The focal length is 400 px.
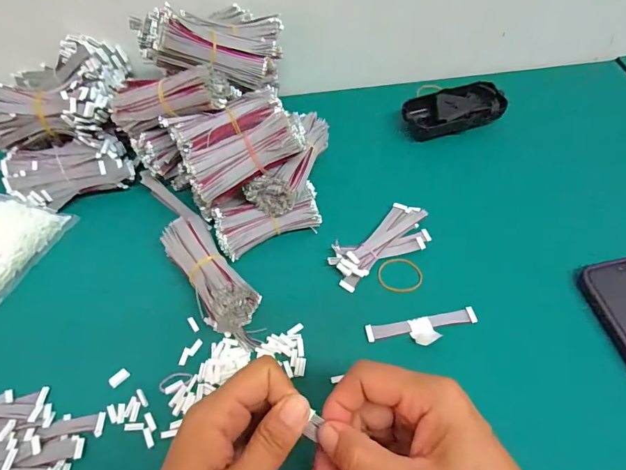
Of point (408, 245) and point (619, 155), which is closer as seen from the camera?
point (408, 245)

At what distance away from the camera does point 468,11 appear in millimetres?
500

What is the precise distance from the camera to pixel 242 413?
208 millimetres

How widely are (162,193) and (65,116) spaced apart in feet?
0.349

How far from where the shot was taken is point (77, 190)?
0.400m

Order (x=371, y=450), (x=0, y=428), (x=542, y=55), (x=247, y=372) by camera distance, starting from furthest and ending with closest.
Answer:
(x=542, y=55) > (x=0, y=428) > (x=247, y=372) > (x=371, y=450)

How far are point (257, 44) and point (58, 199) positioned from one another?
251 mm

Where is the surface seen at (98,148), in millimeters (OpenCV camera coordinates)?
(-207, -84, 386)

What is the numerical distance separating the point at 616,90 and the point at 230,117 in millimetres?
477

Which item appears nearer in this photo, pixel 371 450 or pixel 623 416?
pixel 371 450

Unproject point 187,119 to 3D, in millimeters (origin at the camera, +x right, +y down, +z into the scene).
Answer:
(-107, -98, 340)

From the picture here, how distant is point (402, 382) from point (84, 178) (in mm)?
358

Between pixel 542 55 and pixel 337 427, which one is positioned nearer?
pixel 337 427

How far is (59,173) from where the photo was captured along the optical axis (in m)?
0.390

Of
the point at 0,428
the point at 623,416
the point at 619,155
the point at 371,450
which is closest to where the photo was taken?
the point at 371,450

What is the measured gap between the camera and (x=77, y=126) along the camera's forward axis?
37.4 cm

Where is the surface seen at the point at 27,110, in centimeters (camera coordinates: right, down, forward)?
(-27.2, -11.9, 38.0)

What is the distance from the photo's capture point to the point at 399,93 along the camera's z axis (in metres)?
0.534

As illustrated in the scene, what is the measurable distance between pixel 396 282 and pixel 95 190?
1.035ft

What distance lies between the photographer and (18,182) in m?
0.383

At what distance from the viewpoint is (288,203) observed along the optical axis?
0.343 meters

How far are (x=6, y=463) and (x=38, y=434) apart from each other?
2.3 cm

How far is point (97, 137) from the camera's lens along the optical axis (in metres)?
0.397
